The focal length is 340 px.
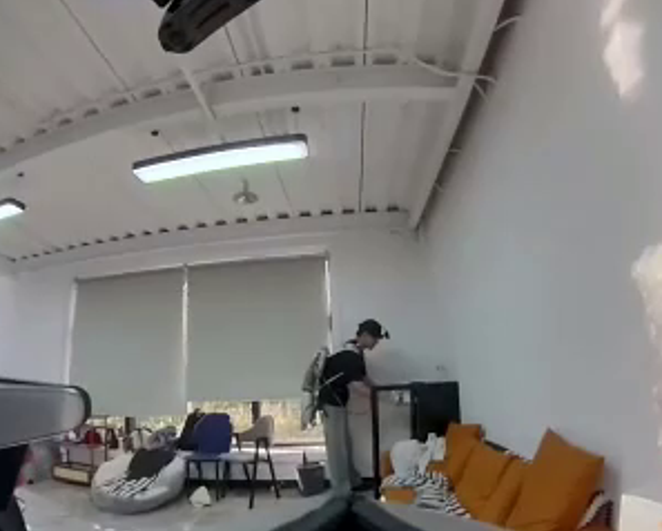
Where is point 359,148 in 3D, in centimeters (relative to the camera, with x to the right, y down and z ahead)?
(22.7, -95.1, 271.5)

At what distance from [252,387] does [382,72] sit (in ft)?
10.27

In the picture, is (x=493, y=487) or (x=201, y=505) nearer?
(x=493, y=487)

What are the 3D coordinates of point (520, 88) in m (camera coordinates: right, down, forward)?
(0.901, -0.901, 1.466)

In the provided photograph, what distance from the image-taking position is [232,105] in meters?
1.95

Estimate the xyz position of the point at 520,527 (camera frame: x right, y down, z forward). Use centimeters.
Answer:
(72.7, 96.9, 91.7)

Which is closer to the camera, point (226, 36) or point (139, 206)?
point (226, 36)

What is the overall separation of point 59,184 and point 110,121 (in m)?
1.25

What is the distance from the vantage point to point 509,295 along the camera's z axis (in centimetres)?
169.9

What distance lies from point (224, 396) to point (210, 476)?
886 mm

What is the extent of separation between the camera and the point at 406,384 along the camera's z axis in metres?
2.55

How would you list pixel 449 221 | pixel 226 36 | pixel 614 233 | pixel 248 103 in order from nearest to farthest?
pixel 614 233 < pixel 226 36 < pixel 248 103 < pixel 449 221

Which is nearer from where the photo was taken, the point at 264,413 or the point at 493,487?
the point at 493,487

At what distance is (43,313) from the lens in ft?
12.54

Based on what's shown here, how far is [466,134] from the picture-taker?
2251 mm

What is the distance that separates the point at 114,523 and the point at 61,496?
1.10m

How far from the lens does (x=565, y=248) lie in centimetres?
119.6

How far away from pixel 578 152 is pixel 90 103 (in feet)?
8.90

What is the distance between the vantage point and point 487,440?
1.85m

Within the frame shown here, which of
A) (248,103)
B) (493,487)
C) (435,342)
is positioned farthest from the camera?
(435,342)

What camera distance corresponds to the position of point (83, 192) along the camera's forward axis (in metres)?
2.87

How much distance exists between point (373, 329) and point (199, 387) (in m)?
2.14

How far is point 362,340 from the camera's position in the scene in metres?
2.88
